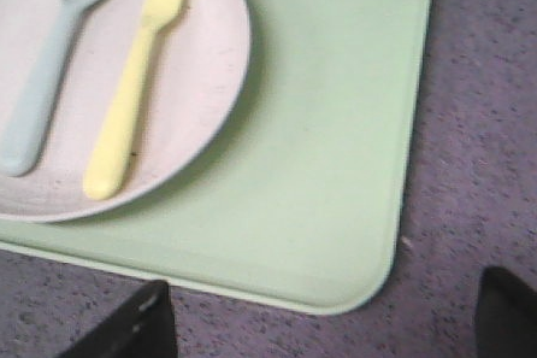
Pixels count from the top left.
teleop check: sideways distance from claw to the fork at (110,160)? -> 11.4 cm left
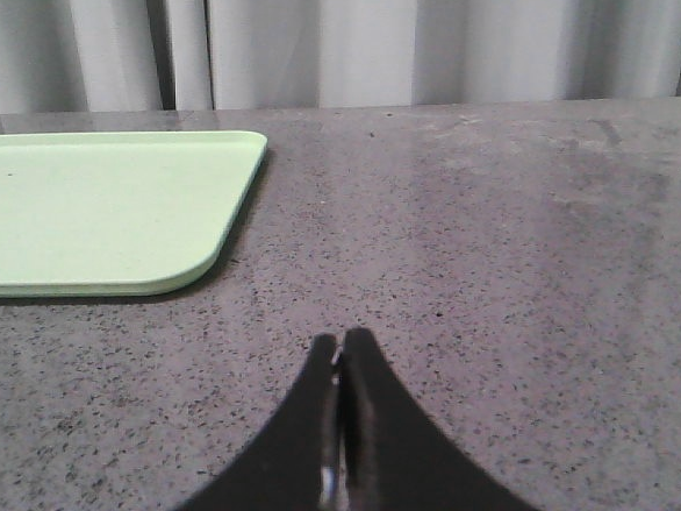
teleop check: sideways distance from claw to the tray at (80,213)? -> 18.3 cm left
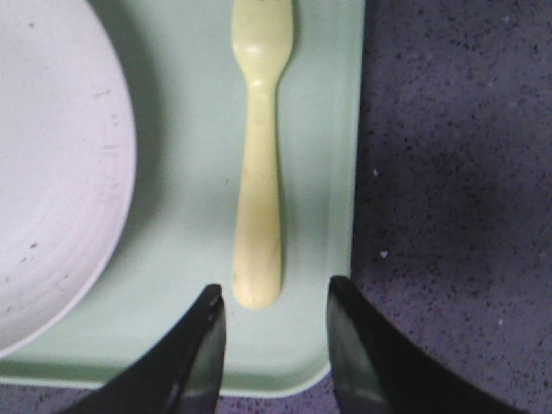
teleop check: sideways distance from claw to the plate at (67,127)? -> 9.6 cm left
